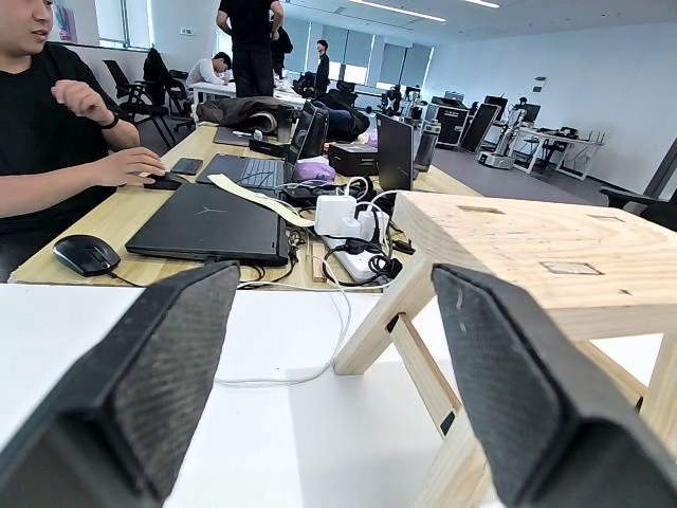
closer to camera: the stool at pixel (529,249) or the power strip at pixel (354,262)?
the stool
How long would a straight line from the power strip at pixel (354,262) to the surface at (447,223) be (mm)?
roughly 388 millimetres
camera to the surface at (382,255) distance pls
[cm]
roughly 58.8 centimetres
